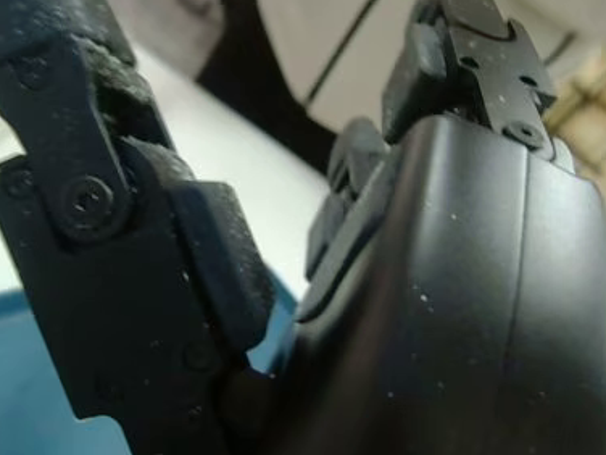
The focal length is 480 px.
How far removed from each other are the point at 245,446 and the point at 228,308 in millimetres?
21

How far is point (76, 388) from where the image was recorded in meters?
0.071

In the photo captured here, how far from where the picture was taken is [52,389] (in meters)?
0.213

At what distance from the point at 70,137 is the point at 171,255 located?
2.2 cm

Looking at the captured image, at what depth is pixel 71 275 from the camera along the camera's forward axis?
7.0cm

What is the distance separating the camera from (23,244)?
0.069m

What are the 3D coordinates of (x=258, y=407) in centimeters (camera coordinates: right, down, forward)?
(-0.7, 2.8, 7.4)

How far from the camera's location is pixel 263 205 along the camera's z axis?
0.441 m

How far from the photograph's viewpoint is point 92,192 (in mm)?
68

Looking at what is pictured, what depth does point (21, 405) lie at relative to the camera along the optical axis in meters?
0.201

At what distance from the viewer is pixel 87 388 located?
0.071 metres

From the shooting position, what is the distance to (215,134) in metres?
0.506

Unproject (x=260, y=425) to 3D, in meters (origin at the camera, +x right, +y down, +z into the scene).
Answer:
(-0.007, 0.030, 0.074)

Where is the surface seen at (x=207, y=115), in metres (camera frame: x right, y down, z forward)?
(-0.106, -0.124, 0.531)
